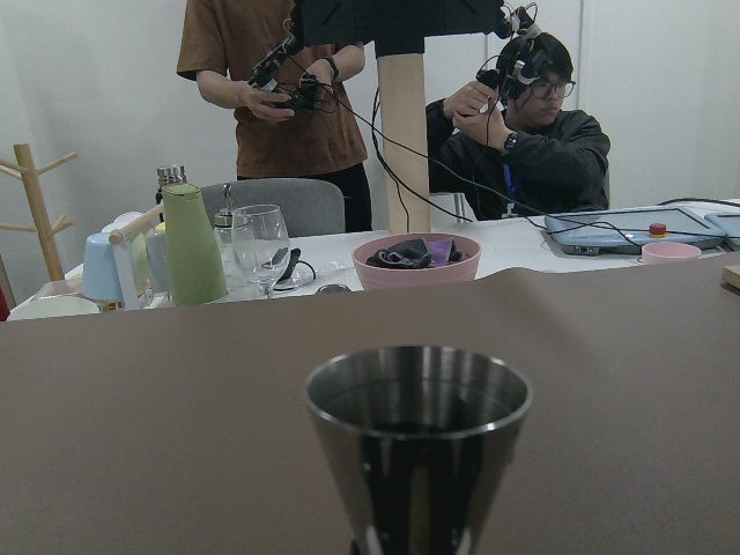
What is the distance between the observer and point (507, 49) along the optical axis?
1.232 meters

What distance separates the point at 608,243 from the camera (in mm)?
1011

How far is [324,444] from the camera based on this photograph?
167 mm

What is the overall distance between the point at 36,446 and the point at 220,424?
13.5 centimetres

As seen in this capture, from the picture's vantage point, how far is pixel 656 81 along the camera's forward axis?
247.0cm

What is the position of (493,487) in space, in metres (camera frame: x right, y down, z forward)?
(0.037, 0.063, 0.164)

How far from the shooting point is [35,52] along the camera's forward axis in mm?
2254

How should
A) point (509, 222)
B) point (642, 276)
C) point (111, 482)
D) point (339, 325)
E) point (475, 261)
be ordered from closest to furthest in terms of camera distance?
1. point (111, 482)
2. point (339, 325)
3. point (642, 276)
4. point (475, 261)
5. point (509, 222)

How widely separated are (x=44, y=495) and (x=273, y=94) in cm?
119.3

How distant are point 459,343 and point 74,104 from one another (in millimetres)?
2432

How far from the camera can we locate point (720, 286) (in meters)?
0.581

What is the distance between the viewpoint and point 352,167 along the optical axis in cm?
162.7

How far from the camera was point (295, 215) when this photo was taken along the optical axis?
1358 millimetres

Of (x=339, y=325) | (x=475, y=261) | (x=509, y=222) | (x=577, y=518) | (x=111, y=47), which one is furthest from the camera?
(x=111, y=47)

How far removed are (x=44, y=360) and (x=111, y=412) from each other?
0.153 meters

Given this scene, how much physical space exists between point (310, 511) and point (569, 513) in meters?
0.147

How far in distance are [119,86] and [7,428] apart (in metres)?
2.272

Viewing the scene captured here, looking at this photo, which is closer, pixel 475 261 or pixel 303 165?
pixel 475 261

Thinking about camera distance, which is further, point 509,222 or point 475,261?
point 509,222

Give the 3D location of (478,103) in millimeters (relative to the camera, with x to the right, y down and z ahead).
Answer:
(261, -430, 1304)

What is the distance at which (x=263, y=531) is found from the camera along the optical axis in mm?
303

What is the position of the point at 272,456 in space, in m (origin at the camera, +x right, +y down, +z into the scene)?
(-0.067, 0.119, 0.366)

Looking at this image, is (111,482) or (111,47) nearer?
(111,482)
